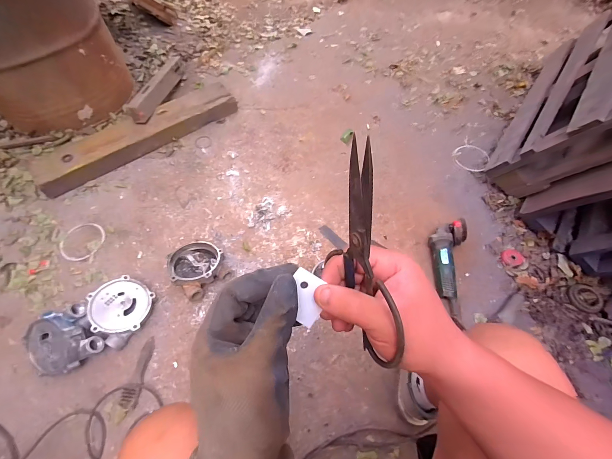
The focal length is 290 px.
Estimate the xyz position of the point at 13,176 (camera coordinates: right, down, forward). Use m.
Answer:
(-1.174, -0.211, 1.153)

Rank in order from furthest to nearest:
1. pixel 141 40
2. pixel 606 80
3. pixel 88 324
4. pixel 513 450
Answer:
pixel 141 40
pixel 606 80
pixel 88 324
pixel 513 450

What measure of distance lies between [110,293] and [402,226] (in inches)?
39.49

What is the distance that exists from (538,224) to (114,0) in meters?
2.685

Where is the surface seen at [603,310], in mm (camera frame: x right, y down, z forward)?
(991, 272, 959)

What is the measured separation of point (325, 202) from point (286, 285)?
3.151 ft

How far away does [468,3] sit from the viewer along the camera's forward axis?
210.5 centimetres

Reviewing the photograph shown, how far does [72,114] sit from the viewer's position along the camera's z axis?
1218 millimetres

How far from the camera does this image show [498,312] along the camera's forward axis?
962 mm

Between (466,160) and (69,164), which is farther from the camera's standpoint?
(466,160)

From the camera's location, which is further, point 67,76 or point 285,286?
point 67,76

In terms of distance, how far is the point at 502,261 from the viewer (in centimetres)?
105.9

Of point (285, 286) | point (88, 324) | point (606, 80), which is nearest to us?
point (285, 286)

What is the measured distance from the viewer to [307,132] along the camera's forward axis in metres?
1.388

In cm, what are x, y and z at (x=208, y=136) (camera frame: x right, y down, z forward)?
(-43.8, -42.0, 129.8)

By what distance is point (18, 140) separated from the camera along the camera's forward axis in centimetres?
125.1

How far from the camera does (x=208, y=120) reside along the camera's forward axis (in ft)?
4.319

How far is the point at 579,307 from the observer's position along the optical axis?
0.962 m

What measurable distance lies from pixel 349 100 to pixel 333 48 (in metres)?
0.448

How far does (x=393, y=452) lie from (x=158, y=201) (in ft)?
3.714

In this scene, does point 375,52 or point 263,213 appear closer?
point 263,213

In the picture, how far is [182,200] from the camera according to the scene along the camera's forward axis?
3.701ft

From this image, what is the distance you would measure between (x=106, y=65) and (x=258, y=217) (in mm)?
956
